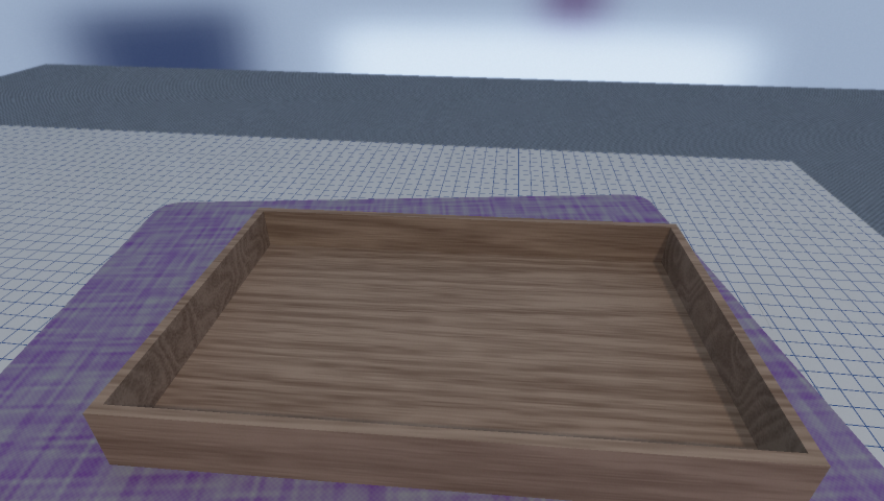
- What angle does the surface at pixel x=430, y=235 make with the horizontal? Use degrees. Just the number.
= 90
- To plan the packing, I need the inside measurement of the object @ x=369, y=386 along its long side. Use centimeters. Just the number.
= 25
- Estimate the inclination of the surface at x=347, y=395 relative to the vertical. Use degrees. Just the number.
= 90
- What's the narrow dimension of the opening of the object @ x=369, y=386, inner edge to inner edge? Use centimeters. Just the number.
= 16
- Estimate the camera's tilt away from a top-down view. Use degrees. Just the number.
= 58
